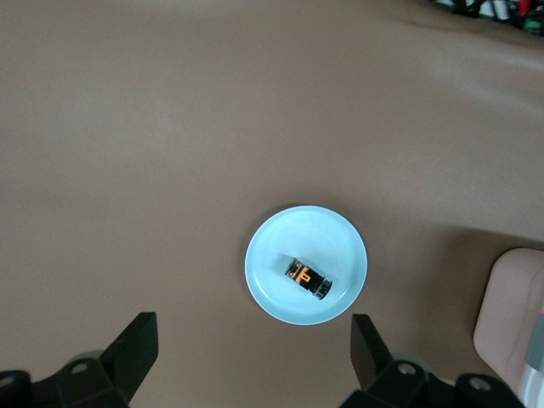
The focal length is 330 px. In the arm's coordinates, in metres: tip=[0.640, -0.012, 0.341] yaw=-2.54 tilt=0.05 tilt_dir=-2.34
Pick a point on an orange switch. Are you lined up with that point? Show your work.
Orange switch: at (308, 278)
Where the gripper would land: (257, 232)
Error right in the image ≈ 0.072 m
Error up in the image ≈ -0.066 m
Image right, in the arm's axes = (cos(yaw), sin(yaw)) = (cos(-2.54), sin(-2.54)) = (-0.824, -0.566)
Image up, in the arm's axes = (-sin(yaw), cos(yaw)) = (0.566, -0.824)
Move = error right * image right + error up * image up = 0.072 * (-0.824, -0.566) + (-0.066) * (0.566, -0.824) = (-0.097, 0.014) m
Target = tip + move = (0.640, -0.012) + (-0.097, 0.014) = (0.543, 0.002) m
Distance to move = sqrt((-0.097)^2 + 0.014^2) = 0.098 m
Lined up (within 0.02 m)? 0.098 >= 0.02, so no
